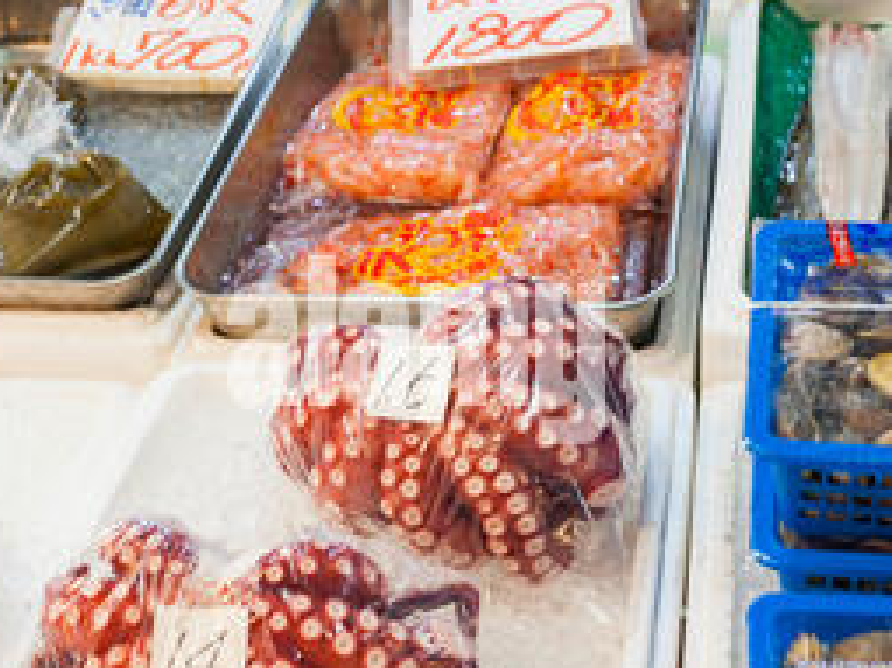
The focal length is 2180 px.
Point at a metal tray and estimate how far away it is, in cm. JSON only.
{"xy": [292, 110], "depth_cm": 160.2}
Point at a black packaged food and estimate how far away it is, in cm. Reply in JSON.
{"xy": [75, 218], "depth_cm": 145.9}
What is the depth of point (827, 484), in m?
1.145
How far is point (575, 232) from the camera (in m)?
1.421
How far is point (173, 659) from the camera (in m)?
1.111
